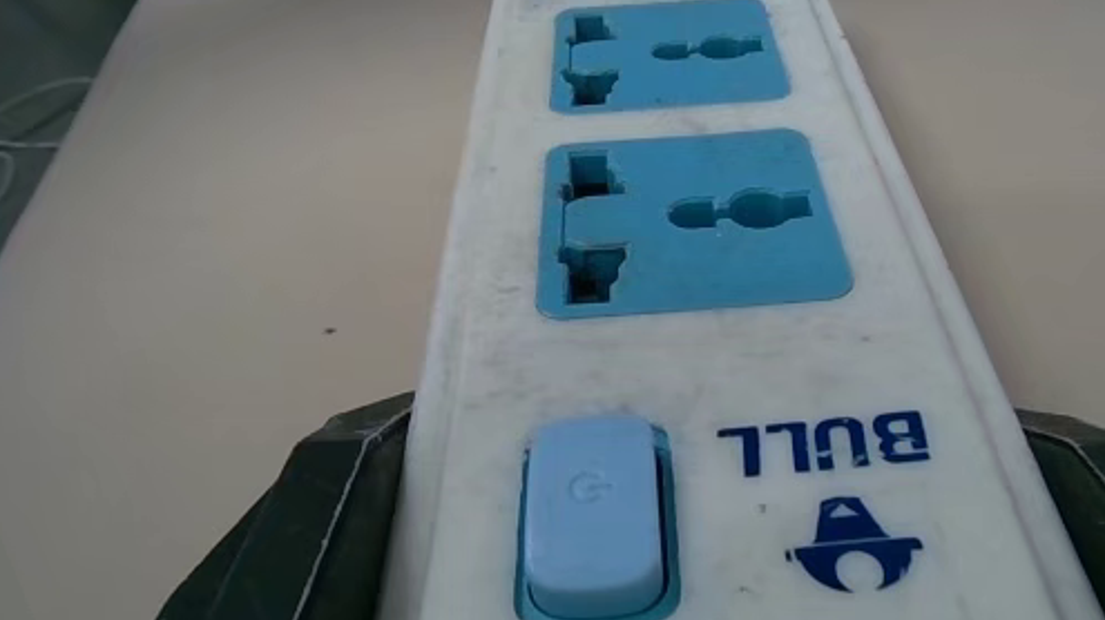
I need the width of the switch at 590,520. A rough figure will do.
1 centimetre.

